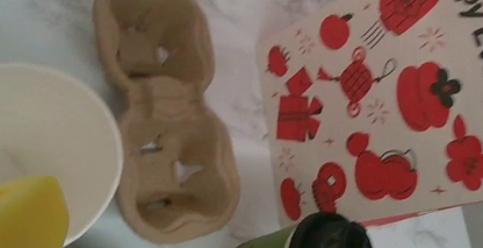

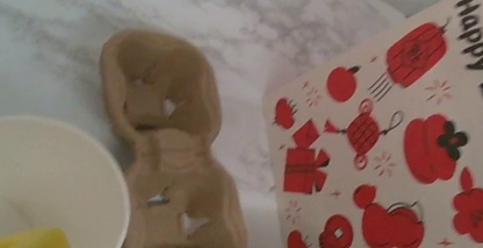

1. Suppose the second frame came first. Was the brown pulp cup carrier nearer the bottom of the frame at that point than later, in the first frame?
yes
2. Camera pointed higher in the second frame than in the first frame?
yes
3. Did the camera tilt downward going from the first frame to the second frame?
no
